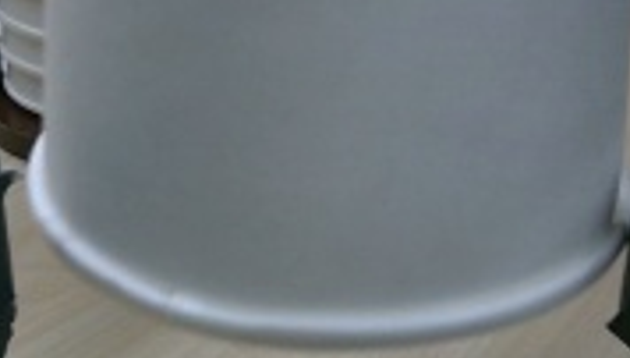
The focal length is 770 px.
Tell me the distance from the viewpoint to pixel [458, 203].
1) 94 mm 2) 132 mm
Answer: 1)
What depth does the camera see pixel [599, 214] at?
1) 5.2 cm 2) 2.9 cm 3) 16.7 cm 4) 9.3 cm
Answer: 4)
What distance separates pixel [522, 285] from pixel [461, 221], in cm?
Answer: 1.4 cm
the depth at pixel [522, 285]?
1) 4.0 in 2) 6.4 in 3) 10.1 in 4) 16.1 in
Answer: 1)
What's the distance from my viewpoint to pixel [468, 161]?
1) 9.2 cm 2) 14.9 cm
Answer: 1)
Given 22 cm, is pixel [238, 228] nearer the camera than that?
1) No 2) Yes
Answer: 2)
